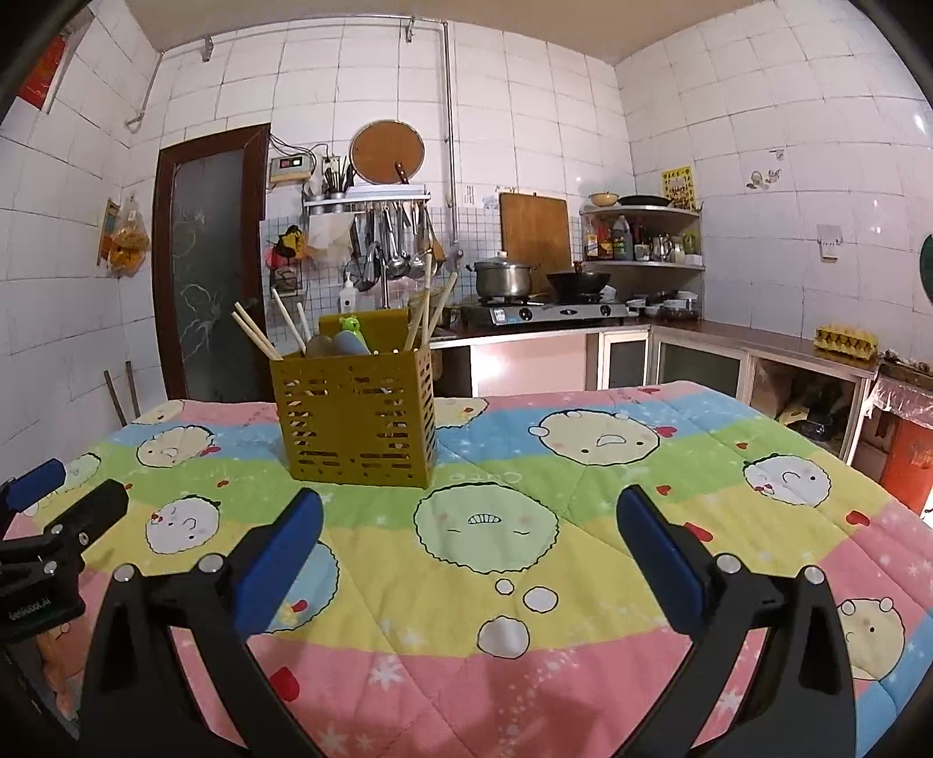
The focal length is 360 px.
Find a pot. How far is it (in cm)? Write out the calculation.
Location: (500, 277)
Endpoints: (476, 277), (530, 277)
Size in pixels = 530 - 476 = 54 px
True size ≈ 23.0 cm
Distance = focal length * true size / size in pixels = 360 * 23.0 / 54 = 153.3 cm
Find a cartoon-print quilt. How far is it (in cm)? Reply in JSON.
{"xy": [484, 611], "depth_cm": 18.3}
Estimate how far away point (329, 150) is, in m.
1.374
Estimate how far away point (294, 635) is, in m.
0.156
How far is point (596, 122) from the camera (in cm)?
182.1
